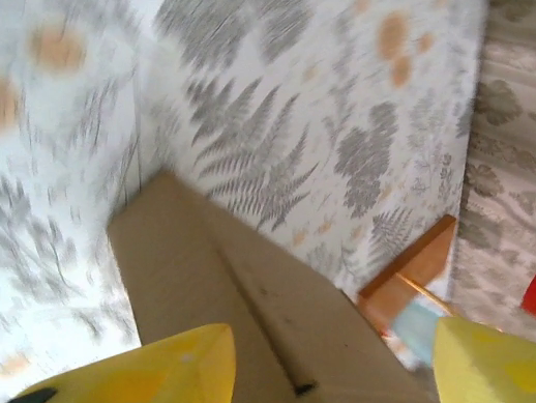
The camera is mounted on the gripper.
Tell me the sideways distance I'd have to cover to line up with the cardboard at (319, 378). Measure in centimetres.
left by 0.5 cm
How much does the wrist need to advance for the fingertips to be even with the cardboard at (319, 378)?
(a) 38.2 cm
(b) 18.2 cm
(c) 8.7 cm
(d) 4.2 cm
(d)
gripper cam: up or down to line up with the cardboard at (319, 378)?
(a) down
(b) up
(a)
